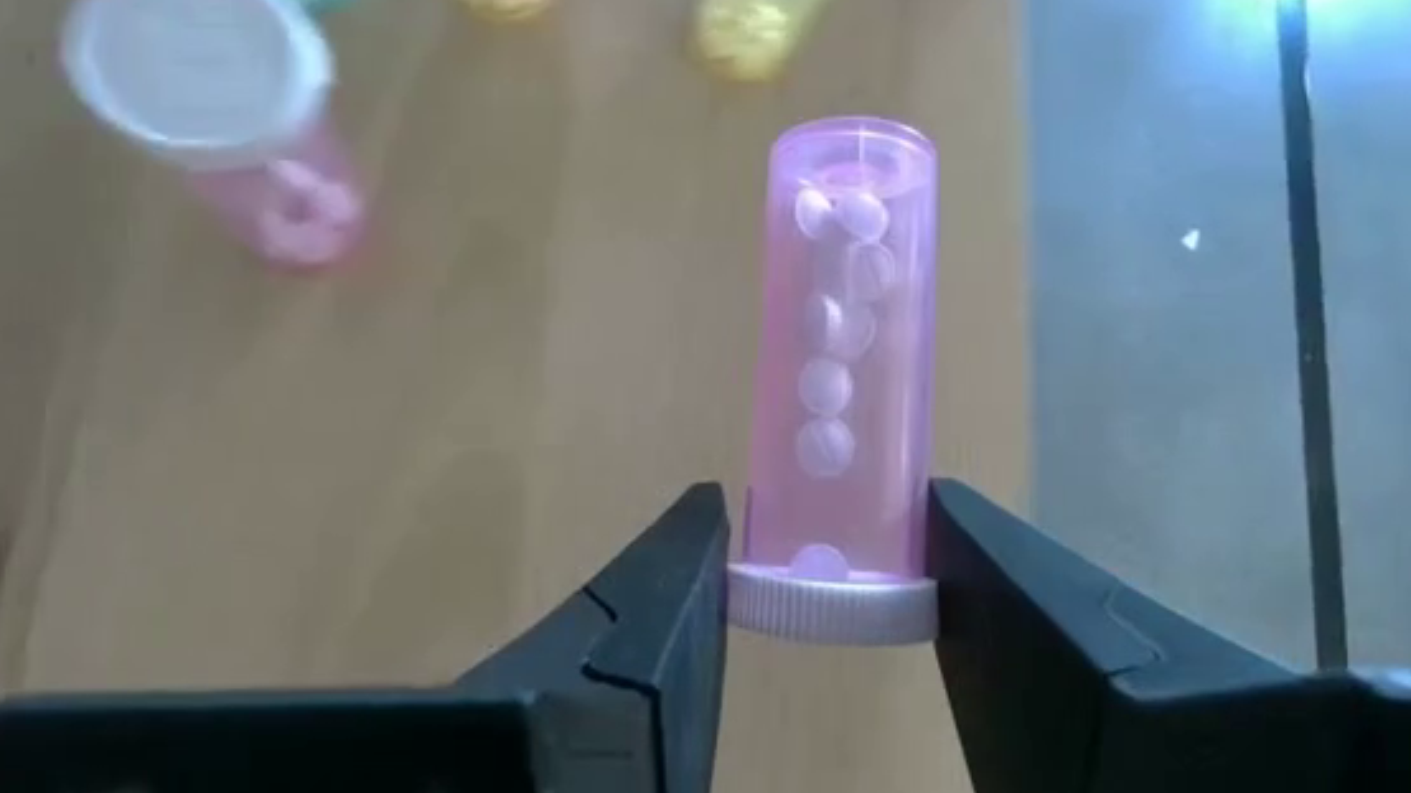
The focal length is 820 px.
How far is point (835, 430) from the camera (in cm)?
11.2
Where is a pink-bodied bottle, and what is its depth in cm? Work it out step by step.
Location: (830, 260)
Opposite edges: (758, 379), (929, 379)
Size in pixels = 929 - 758 = 171 px
Actual size ≈ 2.4 cm
Depth = focal length * actual size / size in pixels = 820 * 2.4 / 171 = 11.5 cm
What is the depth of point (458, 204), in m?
0.170
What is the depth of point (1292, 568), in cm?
143.4
